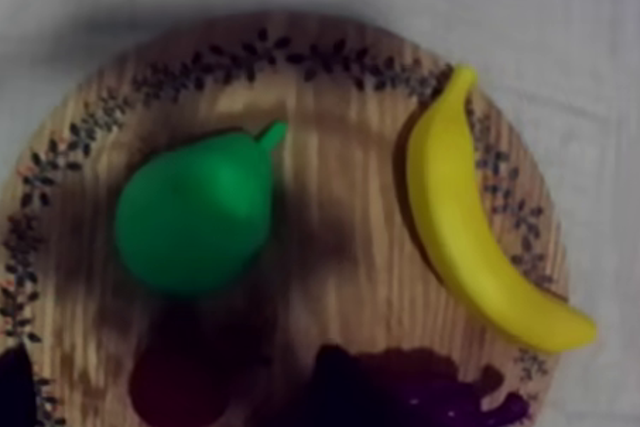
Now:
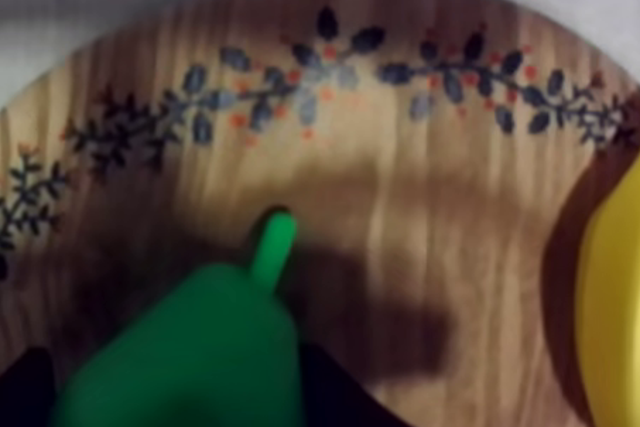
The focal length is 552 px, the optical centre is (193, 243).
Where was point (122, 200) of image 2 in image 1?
[156, 116]
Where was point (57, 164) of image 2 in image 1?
[125, 97]
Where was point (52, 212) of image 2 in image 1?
[120, 121]
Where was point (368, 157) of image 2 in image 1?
[281, 101]
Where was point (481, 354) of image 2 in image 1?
[357, 222]
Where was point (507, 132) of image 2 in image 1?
[361, 90]
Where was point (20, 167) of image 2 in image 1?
[106, 97]
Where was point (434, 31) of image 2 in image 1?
[317, 38]
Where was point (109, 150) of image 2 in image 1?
[153, 91]
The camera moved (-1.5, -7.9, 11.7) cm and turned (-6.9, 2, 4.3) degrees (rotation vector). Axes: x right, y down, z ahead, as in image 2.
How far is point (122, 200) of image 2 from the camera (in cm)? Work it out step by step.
Same point in image 1: (156, 116)
Lens distortion: small
Without the rotation = (156, 116) rotated by (6.9, -2, -4.3) degrees = (123, 47)
Disparity in y = 47 - 200 = -153 px
Pixels from centre = 47 - 243 = -196 px
Depth = (focal length * move down - pixels from centre * move ahead) / disparity = (552 * (-7.9) - (-196) * 11.7) / (-153) = (-4360.8 - (-2293.2)) / (-153) = -2067.6 / (-153) = 13.5 cm
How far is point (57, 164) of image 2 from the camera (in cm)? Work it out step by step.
Same point in image 1: (125, 97)
Lens distortion: small
Without the rotation = (125, 97) rotated by (6.9, -2, -4.3) degrees = (88, 29)
Disparity in y = 29 - 164 = -135 px
Pixels from centre = 29 - 243 = -214 px
Depth = (focal length * move down - pixels from centre * move ahead) / disparity = (552 * (-7.9) - (-214) * 11.7) / (-135) = (-4360.8 - (-2503.8)) / (-135) = -1857 / (-135) = 13.8 cm
